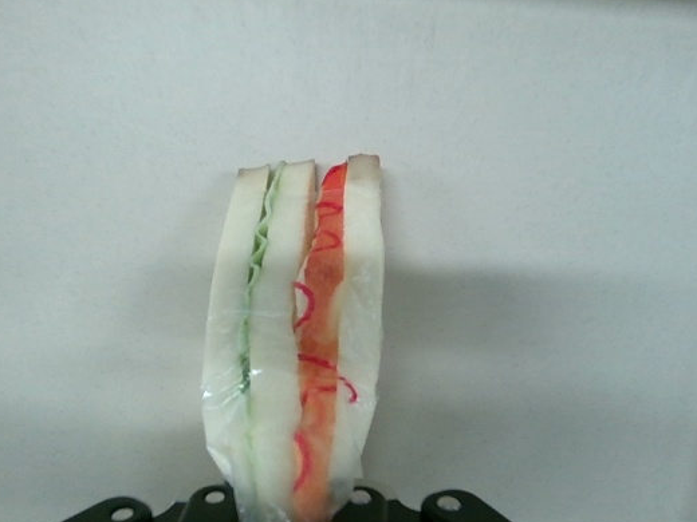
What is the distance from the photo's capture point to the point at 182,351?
0.655 feet

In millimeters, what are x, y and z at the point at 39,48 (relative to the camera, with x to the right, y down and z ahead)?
(-108, -74, 181)

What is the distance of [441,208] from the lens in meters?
0.198

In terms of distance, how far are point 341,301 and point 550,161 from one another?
112 mm

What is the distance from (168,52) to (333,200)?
3.24 inches

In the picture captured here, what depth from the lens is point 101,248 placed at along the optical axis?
0.192 metres

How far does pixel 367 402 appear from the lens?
0.120 metres

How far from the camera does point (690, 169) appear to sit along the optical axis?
0.203m

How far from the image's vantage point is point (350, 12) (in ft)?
0.612

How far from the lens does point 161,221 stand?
0.630ft

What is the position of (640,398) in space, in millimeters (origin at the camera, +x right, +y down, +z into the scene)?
(120, 57, 215)

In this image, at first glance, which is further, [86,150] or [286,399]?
[86,150]

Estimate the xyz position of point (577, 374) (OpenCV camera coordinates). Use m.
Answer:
(0.093, 0.046, 0.212)

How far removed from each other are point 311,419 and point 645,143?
0.167 metres

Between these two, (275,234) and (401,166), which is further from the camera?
(401,166)

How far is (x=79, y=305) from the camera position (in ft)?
0.637

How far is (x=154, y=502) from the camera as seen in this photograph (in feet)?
0.681

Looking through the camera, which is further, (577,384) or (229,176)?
(577,384)

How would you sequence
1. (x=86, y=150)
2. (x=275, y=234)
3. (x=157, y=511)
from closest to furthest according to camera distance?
(x=275, y=234)
(x=86, y=150)
(x=157, y=511)

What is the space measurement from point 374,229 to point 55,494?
0.573 feet

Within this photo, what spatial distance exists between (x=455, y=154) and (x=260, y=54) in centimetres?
7.9

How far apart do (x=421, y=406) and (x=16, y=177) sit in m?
0.177

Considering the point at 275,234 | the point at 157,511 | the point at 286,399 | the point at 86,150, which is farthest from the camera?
the point at 157,511
